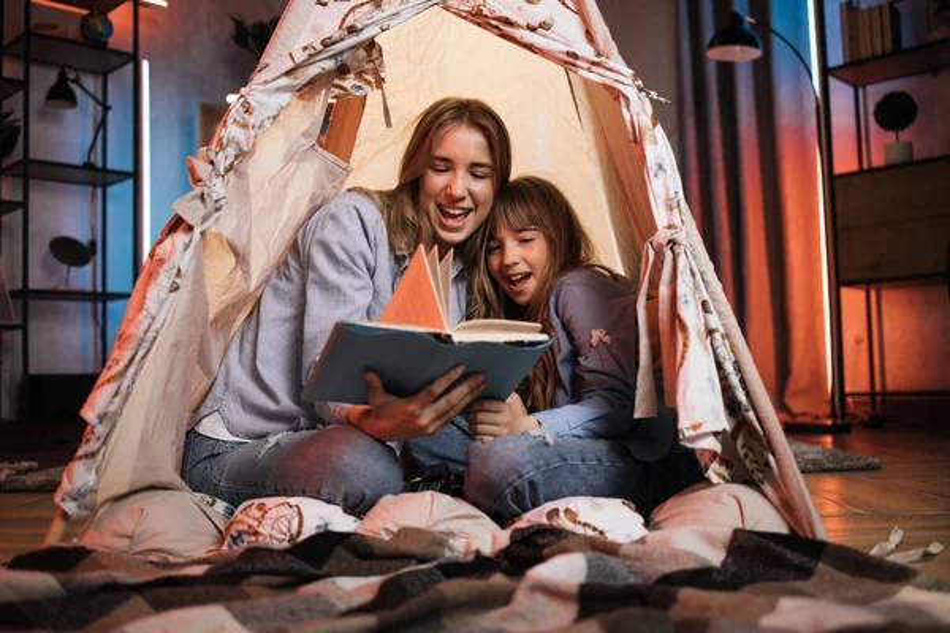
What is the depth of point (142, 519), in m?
1.193
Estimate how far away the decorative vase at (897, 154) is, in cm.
334.6
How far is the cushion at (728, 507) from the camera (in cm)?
118.4
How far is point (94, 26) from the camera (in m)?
4.020
